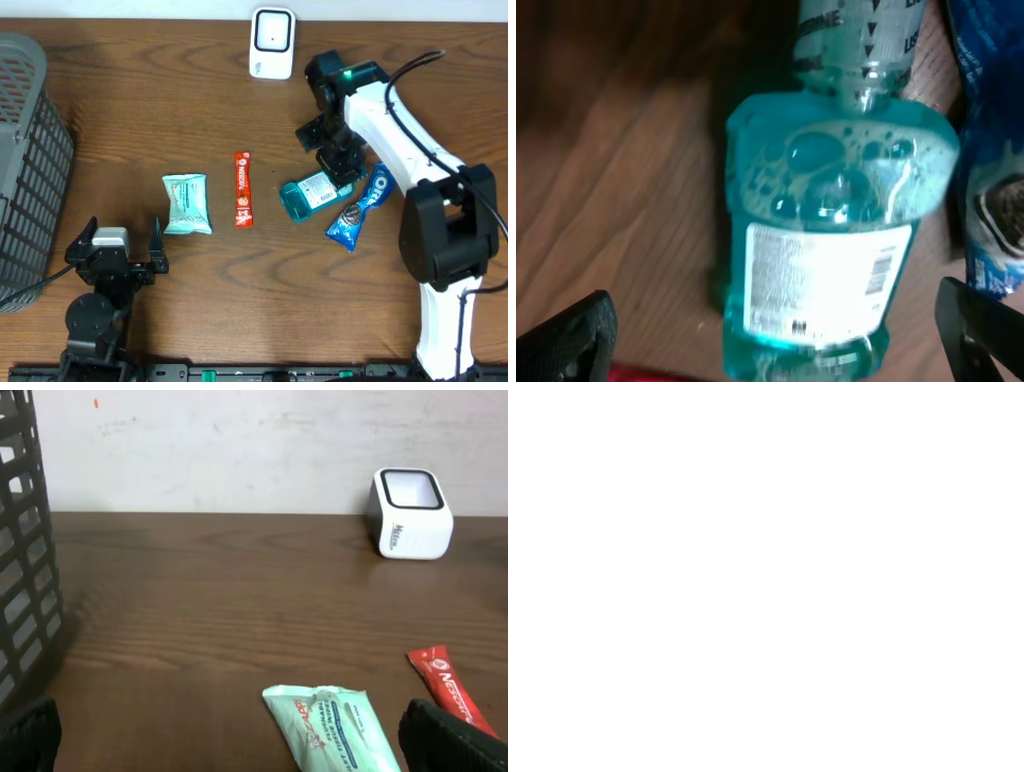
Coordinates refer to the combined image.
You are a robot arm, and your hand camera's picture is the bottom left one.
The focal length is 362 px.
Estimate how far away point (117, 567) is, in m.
0.460
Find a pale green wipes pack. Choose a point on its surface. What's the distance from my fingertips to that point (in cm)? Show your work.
Where the fingertips would meet: at (225, 718), depth ≈ 9.5 cm
Pale green wipes pack: at (336, 734), depth ≈ 23.4 cm
Ahead = object depth - fingertip depth = 23.4 - 9.5 = 13.9 cm
Right of the fingertips ≈ 7.1 cm
Down from the fingertips ≈ 6.0 cm
Straight-line distance = √(ahead² + right² + down²) = √(13.9² + 7.1² + 6.0²) = 16.7 cm
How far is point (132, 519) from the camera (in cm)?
58.1
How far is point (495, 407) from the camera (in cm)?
50.8
